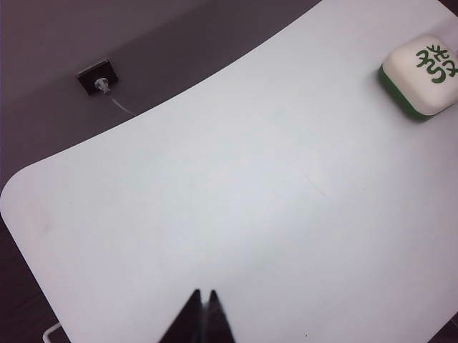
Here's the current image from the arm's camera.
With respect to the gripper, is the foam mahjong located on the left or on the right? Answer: right
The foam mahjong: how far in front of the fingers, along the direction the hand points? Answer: Roughly 37.2 centimetres.
